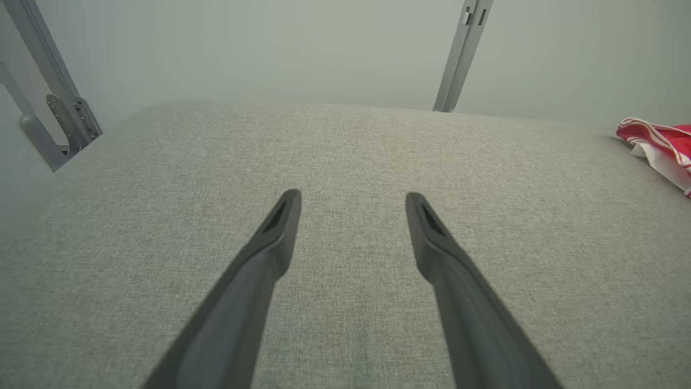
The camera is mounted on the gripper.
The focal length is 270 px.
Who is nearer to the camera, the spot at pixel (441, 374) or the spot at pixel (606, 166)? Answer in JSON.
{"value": "spot at pixel (441, 374)"}

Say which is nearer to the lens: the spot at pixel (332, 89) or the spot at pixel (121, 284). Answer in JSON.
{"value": "spot at pixel (121, 284)"}

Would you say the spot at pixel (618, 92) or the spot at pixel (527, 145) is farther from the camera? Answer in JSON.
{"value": "spot at pixel (618, 92)"}

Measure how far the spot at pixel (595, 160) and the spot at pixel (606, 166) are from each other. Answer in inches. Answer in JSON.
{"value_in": 0.6}

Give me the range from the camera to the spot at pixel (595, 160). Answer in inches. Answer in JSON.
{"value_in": 13.1}

